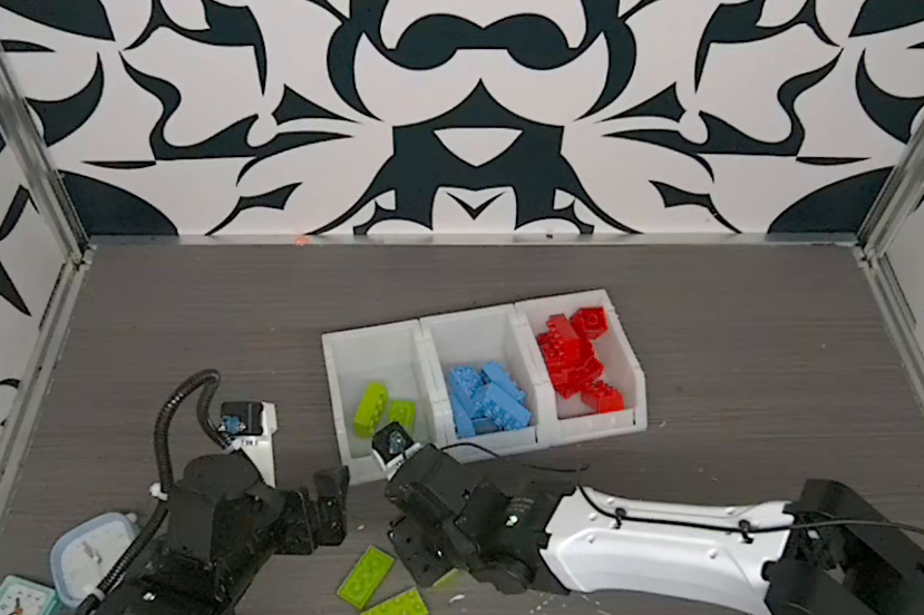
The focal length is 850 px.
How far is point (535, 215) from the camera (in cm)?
125.5
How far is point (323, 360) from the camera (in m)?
1.01
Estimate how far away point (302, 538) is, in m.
0.76
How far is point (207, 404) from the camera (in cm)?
69.4
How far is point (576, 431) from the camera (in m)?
1.01
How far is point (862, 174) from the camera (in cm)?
120.3
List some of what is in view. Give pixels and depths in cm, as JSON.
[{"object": "small green square clock", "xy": [23, 606], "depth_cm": 87.4}]
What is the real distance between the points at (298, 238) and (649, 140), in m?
0.53
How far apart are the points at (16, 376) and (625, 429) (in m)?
0.82
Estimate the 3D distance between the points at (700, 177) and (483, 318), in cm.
42.5
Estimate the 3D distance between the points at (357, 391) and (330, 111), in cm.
37.7
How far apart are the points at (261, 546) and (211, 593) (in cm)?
8.1
